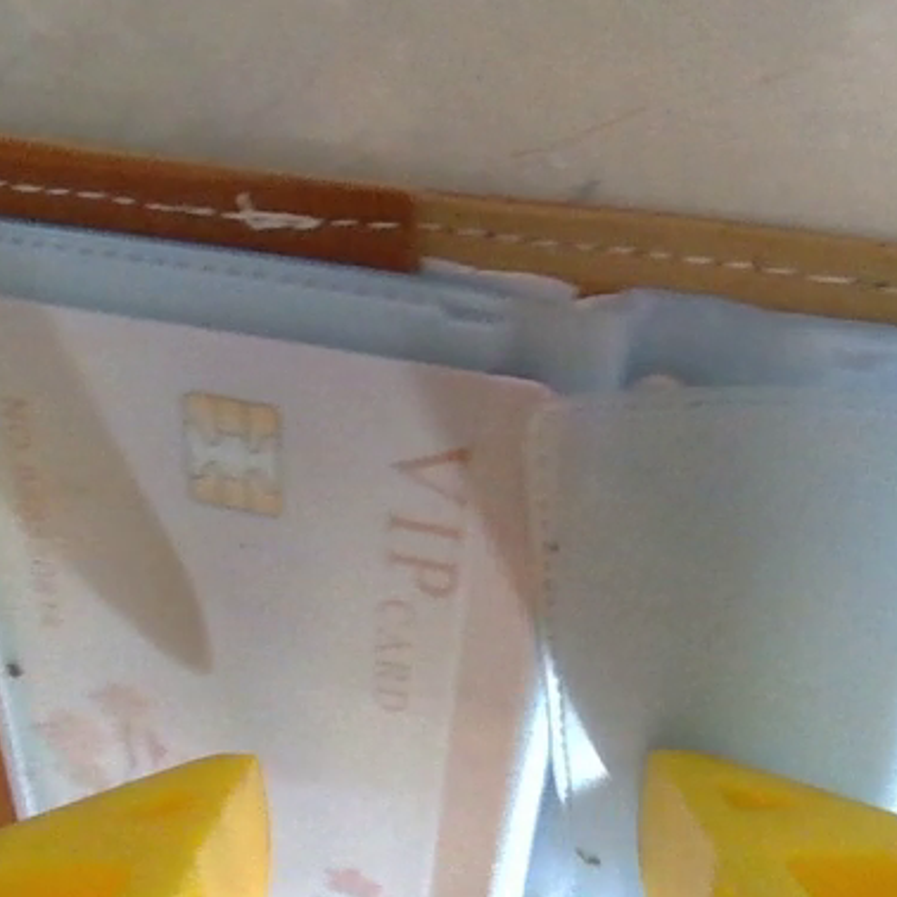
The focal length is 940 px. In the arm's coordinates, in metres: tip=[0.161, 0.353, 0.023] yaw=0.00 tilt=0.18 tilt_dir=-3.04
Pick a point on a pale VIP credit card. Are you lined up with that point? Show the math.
Pale VIP credit card: at (285, 565)
Where the gripper would land: (460, 763)
Offset right in the image ~ -0.017 m
Offset up in the image ~ 0.023 m
Image right, in the arm's axes = (cos(yaw), sin(yaw)) = (cos(0.00), sin(0.00)) = (1.000, 0.000)
Image up, in the arm's axes = (-sin(yaw), cos(yaw)) = (0.000, 1.000)
Move = offset right * image right + offset up * image up = -0.017 * (1.000, 0.000) + 0.023 * (0.000, 1.000) = (-0.017, 0.023) m
New position = tip + move = (0.161, 0.353) + (-0.017, 0.023) = (0.144, 0.376) m
Distance to move = sqrt((-0.017)**2 + 0.023**2) = 0.029 m
Lined up (within 0.02 m)? 0.029 >= 0.02, so no
